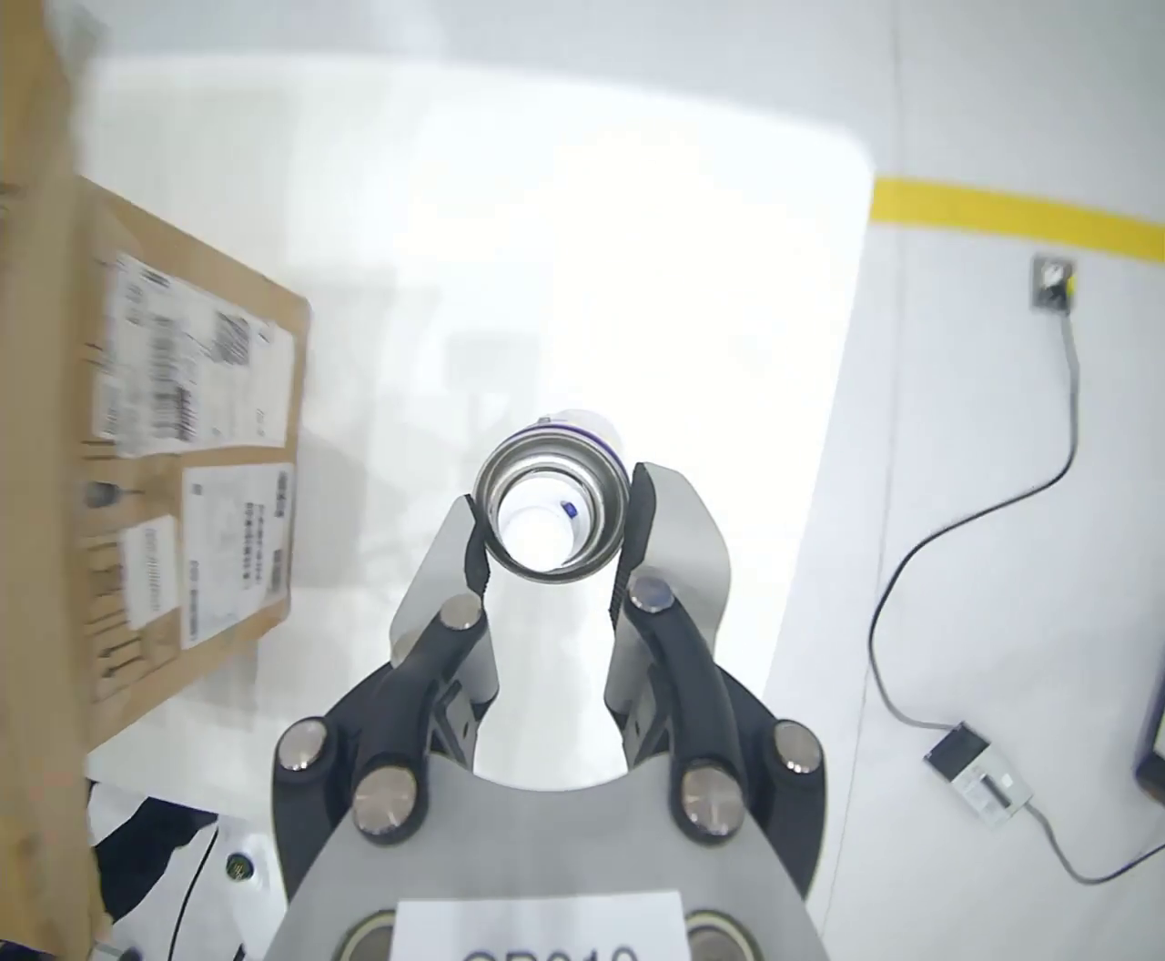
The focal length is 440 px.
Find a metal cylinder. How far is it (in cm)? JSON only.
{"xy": [560, 475], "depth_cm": 10.9}
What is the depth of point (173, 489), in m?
0.197
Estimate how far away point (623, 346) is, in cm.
29.2
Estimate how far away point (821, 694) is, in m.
0.891
